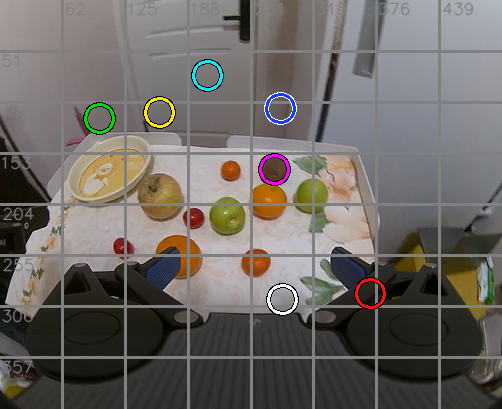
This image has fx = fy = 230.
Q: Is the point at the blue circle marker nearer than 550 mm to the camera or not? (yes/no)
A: no
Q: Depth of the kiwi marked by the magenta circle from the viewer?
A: 408 mm
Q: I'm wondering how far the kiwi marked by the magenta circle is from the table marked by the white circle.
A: 219 mm
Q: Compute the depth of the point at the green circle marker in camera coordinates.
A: 1028 mm
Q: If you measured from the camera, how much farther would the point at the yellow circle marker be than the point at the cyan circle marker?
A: 190 mm
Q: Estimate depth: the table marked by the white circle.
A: 283 mm
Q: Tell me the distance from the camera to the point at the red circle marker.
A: 66 mm
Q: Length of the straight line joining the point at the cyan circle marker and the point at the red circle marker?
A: 1347 mm
